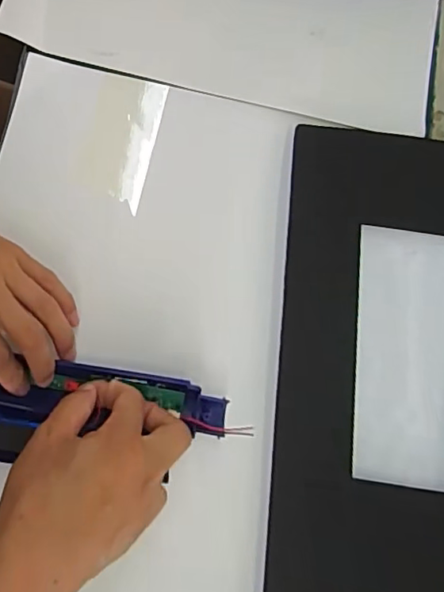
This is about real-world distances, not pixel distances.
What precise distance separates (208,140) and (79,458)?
253 mm

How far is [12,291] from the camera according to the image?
340 millimetres

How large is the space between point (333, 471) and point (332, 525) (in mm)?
33

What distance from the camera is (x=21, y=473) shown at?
0.30 m

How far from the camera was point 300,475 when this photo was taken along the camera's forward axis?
1.421ft

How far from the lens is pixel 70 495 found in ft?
0.96

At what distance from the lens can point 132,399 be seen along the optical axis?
1.163 feet

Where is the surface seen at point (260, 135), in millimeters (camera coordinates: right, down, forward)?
(31, -135, 418)

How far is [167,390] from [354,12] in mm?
351

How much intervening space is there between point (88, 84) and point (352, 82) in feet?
0.73

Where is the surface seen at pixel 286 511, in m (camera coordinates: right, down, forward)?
(0.038, 0.143, 0.430)

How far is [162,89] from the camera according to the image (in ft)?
1.32

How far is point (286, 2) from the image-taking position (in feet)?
1.38

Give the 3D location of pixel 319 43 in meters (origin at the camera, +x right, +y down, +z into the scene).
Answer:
(0.085, -0.219, 0.427)

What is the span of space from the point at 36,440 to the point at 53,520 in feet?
0.15

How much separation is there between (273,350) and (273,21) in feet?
0.90

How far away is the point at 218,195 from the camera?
430 millimetres

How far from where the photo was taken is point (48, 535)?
28.6 centimetres
